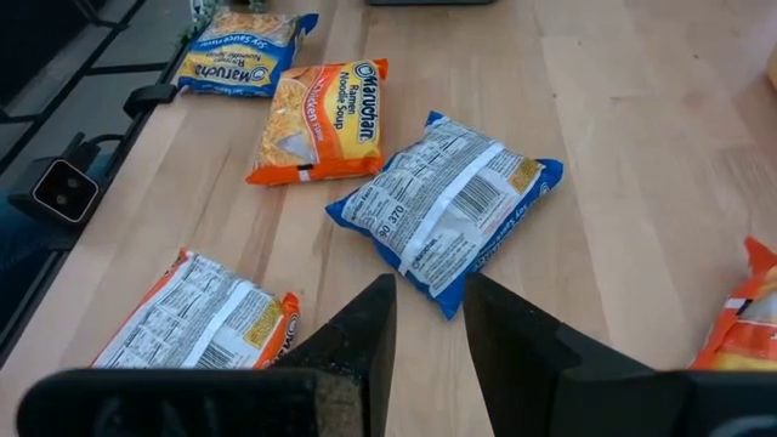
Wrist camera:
### What's the spacing between the jaw tips and the blue-and-white packet seen at (448, 208)?
14.7 centimeters away.

